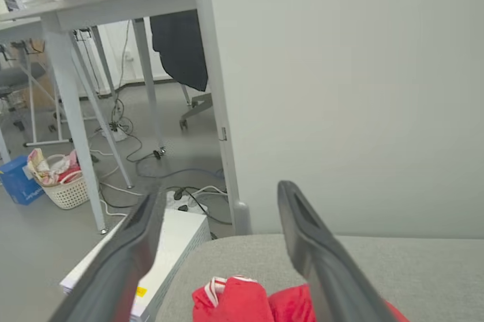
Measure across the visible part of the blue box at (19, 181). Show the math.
True span ≈ 21.8 cm
Opposite edges: (9, 161), (31, 202)
Span in the image = √((31 − 9)² + (202 − 161)²) = 47 px
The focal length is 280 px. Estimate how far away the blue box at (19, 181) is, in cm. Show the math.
Depth = focal length × true span ÷ span in the image = 280 × 21.8 ÷ 47 = 129.9 cm
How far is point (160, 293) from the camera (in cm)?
64.3
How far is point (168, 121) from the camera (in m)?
2.078
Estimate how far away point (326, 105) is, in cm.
53.4
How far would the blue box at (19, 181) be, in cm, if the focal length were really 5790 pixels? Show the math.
Depth = focal length × true span ÷ span in the image = 5790 × 21.8 ÷ 47 = 2685.6 cm
